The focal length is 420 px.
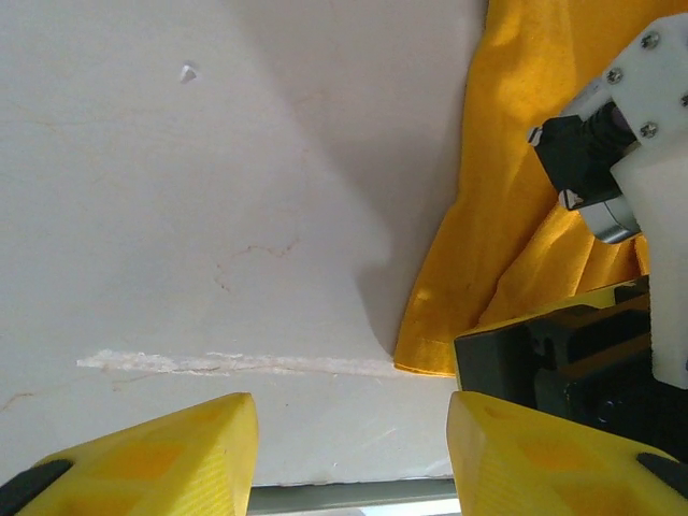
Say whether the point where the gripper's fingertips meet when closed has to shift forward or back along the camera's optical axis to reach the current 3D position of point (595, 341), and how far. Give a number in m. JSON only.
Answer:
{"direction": "forward", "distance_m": 0.023}

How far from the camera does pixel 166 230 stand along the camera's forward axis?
155mm

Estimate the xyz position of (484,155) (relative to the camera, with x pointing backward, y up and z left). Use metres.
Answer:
(-0.190, 0.046, -0.063)

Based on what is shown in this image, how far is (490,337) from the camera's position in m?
0.14

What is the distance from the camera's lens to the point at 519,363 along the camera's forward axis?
0.13m

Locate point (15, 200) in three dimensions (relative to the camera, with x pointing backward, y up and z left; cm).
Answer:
(-13.8, 1.9, 10.9)

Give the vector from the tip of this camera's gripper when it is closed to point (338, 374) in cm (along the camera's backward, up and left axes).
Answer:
(-9.4, -1.7, 0.4)

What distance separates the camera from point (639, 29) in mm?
206

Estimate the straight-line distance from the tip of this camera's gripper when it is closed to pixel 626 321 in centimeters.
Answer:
8.4

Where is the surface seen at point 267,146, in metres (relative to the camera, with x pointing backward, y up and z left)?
(-0.162, 0.042, 0.030)

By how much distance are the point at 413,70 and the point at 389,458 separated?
178mm

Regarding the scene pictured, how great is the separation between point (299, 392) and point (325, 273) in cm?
5.3

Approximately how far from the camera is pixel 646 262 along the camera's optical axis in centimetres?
22.8

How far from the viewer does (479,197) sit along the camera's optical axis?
0.631 ft

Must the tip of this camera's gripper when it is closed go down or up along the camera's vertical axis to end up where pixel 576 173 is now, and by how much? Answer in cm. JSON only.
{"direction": "up", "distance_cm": 5.8}

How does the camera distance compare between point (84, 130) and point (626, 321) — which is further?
point (84, 130)

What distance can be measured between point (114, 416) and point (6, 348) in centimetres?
4.4

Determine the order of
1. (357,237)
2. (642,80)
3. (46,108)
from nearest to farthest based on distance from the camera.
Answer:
(642,80)
(46,108)
(357,237)

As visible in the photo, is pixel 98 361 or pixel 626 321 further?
pixel 98 361

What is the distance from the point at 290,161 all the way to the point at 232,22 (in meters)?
0.05

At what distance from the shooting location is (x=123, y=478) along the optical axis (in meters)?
0.06

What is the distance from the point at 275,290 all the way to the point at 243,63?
0.09 m

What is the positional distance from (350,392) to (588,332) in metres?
0.11

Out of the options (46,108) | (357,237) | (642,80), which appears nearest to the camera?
(642,80)

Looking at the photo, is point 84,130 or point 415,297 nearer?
point 84,130

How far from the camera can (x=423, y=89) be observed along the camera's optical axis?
0.588 feet

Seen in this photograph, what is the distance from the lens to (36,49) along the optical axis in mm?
134
